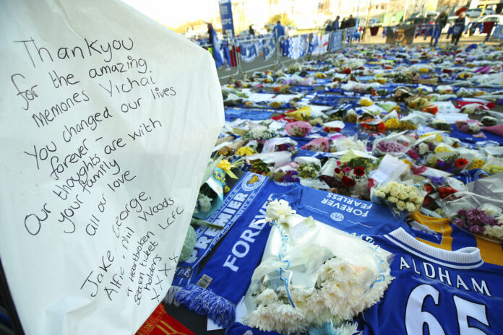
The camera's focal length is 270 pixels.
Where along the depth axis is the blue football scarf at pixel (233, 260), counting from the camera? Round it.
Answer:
98 cm
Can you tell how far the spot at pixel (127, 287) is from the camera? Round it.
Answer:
67 cm
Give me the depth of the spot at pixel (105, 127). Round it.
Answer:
66 cm
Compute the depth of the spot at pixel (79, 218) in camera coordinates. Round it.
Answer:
62 cm
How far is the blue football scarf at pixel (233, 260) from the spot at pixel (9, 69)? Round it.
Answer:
80 cm
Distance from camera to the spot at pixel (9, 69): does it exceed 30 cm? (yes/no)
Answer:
yes
